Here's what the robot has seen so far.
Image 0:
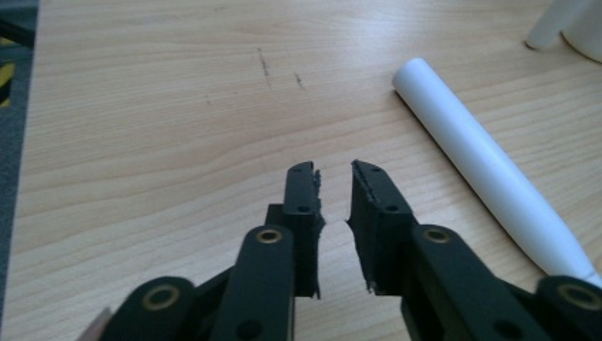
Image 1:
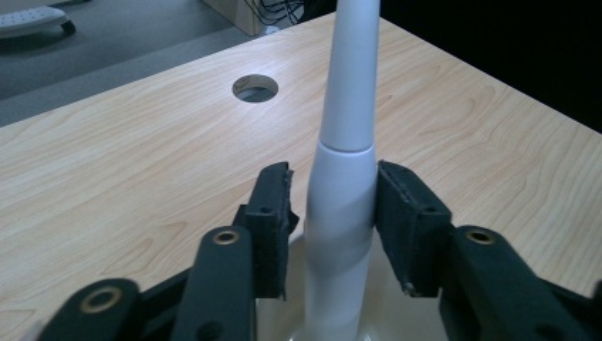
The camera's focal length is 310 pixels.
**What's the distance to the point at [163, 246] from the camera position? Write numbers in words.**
twenty-two centimetres

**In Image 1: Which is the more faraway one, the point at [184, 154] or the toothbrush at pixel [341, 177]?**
the point at [184, 154]

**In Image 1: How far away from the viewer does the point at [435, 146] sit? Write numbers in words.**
twenty-nine centimetres

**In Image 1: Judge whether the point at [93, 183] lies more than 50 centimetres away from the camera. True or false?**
false

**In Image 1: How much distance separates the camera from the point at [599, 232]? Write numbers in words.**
twenty-four centimetres

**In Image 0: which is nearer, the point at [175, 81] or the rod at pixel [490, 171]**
the rod at pixel [490, 171]

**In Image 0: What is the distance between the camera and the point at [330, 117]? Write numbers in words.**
twenty centimetres

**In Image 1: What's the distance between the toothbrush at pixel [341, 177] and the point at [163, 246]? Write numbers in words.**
seventeen centimetres

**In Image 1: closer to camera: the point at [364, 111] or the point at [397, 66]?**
the point at [364, 111]

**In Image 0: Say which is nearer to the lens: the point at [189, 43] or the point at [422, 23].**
the point at [189, 43]

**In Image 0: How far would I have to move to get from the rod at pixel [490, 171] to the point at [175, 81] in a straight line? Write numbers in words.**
twenty centimetres

